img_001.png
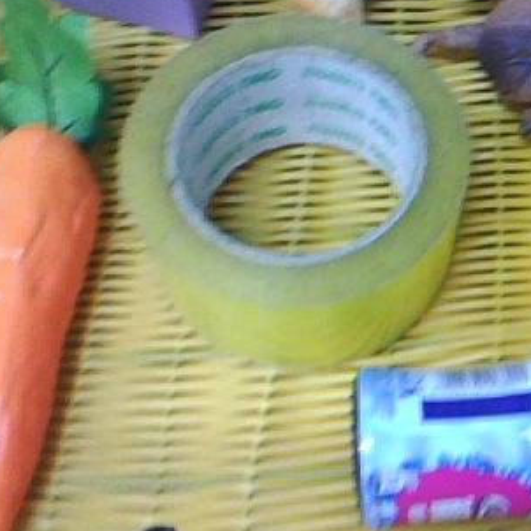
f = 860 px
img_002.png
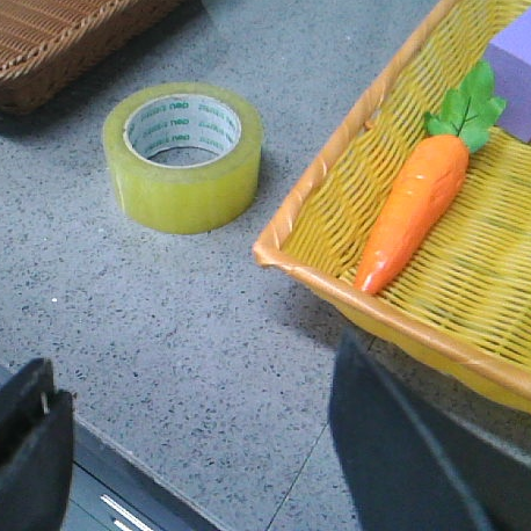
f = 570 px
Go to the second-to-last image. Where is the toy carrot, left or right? left
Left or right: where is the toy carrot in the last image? right
